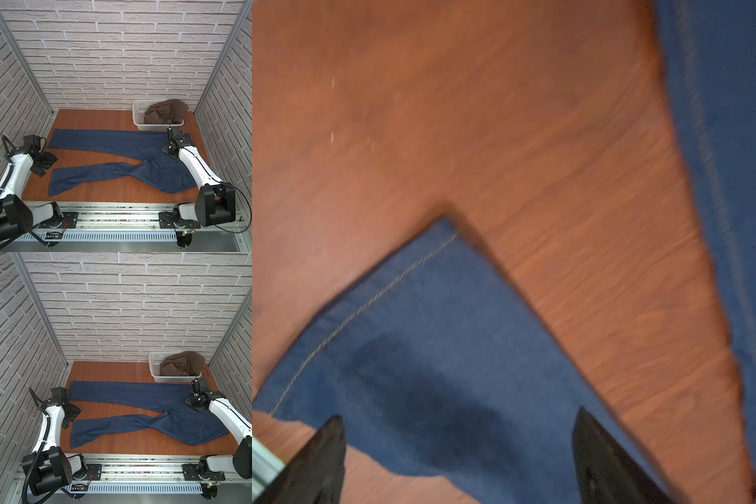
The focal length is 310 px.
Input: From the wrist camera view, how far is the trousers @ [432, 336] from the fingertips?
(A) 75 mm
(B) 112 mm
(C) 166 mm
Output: B
